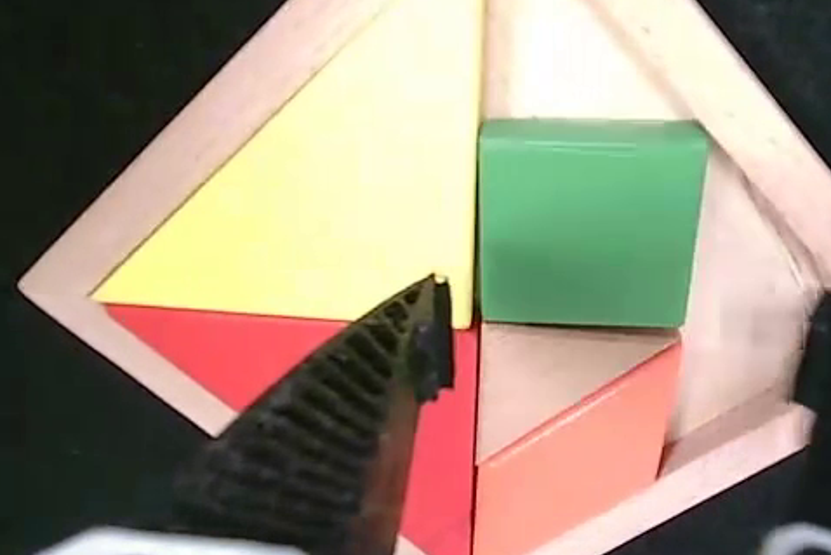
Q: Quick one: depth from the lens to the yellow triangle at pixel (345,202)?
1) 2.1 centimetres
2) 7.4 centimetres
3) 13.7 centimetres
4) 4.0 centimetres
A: 3
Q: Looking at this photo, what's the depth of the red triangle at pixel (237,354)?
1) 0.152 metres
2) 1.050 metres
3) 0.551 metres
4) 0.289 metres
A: 1
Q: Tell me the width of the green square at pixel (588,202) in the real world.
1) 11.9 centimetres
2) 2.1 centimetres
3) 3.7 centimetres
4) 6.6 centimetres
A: 3
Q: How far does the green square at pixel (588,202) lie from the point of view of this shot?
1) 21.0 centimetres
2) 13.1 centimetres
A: 2
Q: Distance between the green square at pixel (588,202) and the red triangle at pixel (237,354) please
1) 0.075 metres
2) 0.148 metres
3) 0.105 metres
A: 1
